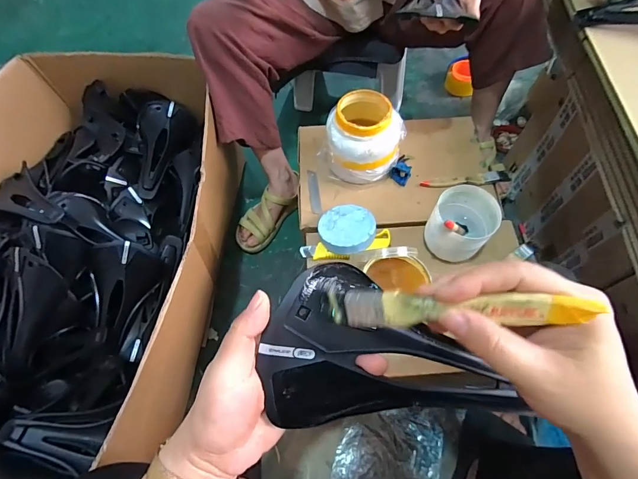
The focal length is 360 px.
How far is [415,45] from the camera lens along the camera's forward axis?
85.0 cm

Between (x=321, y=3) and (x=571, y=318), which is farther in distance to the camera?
(x=321, y=3)

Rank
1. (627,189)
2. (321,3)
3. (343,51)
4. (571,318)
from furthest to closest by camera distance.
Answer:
1. (343,51)
2. (321,3)
3. (627,189)
4. (571,318)

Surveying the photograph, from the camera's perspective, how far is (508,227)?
0.60 meters

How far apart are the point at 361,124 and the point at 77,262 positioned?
0.58 m

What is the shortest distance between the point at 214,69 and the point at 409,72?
67.2cm

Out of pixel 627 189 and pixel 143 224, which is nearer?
pixel 627 189

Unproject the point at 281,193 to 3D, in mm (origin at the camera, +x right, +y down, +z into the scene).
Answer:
(-90, -109, 852)

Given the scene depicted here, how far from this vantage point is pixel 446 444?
700 mm

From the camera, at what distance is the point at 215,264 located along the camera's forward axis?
2.570 feet

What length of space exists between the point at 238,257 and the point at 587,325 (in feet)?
2.54

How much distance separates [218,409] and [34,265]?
1.845ft

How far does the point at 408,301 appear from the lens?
0.750 ft

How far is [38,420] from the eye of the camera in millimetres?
618

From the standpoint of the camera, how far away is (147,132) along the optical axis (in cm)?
82.6

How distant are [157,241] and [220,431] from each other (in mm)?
592

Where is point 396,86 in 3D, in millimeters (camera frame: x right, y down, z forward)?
(215, -427, 990)

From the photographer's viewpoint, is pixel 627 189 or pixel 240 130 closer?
pixel 627 189

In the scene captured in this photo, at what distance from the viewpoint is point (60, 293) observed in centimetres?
64.0

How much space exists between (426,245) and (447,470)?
16.93 inches

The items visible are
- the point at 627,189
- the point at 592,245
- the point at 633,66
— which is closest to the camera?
the point at 627,189

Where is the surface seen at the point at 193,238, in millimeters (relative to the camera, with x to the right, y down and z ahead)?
(-195, -3, 565)

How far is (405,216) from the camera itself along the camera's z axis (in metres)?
0.64
